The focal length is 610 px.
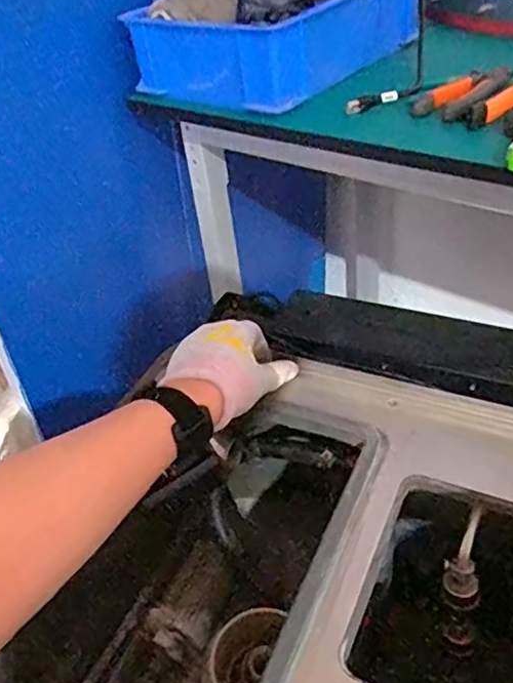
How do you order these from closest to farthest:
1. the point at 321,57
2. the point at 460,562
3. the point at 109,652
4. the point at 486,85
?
1. the point at 460,562
2. the point at 109,652
3. the point at 486,85
4. the point at 321,57

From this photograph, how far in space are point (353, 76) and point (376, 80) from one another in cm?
4.4

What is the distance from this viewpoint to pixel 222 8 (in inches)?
28.05

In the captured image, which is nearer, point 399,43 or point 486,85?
point 486,85

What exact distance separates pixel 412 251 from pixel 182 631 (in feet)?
3.551

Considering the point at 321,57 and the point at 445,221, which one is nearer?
the point at 321,57

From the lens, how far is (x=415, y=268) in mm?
1459

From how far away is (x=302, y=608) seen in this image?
0.384 m

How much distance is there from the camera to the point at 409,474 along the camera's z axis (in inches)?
18.42

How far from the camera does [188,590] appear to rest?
0.589 m

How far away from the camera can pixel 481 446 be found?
484 mm

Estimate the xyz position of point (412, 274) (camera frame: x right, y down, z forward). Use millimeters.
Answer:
(375, -161, 1466)

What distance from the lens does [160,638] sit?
22.15 inches

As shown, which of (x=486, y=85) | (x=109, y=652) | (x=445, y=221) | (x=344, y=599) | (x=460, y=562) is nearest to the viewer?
(x=344, y=599)

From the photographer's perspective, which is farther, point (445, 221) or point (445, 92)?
point (445, 221)

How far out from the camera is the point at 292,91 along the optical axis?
2.263ft

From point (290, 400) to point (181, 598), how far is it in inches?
8.99

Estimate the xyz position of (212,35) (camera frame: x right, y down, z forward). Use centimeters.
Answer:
(-4.8, -33.8, 67.2)

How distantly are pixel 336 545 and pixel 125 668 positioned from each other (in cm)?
26.9

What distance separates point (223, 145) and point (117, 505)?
615 millimetres

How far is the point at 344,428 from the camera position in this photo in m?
0.505

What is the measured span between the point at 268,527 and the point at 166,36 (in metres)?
0.562

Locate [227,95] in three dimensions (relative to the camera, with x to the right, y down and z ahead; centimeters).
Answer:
(-3.5, -29.0, 71.8)
